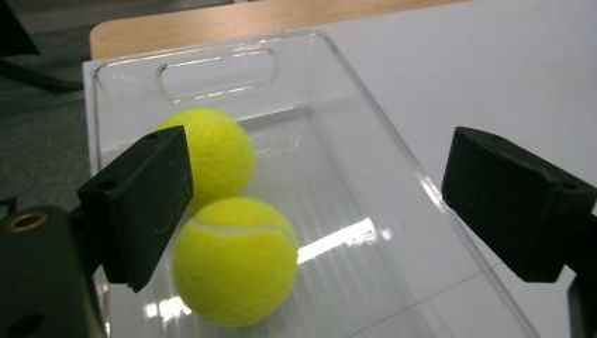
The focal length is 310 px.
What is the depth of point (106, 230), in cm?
6.5
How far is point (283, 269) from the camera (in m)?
0.16
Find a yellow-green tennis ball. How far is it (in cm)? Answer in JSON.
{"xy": [235, 265], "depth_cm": 14.3}
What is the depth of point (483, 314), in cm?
19.4
